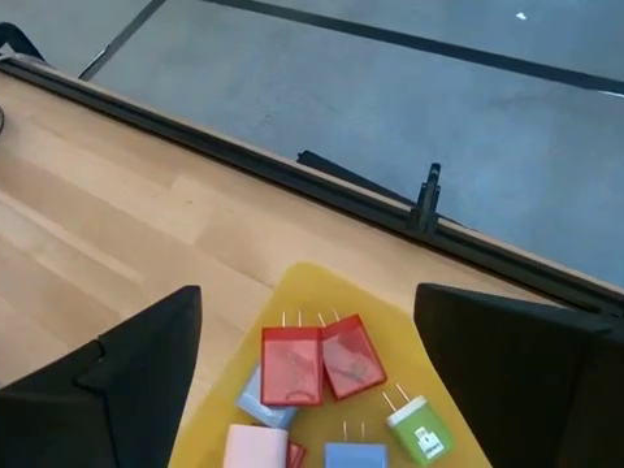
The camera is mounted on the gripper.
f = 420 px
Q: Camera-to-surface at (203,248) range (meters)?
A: 0.420
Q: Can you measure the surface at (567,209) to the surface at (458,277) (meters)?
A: 1.151
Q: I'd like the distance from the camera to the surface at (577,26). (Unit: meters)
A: 1.698
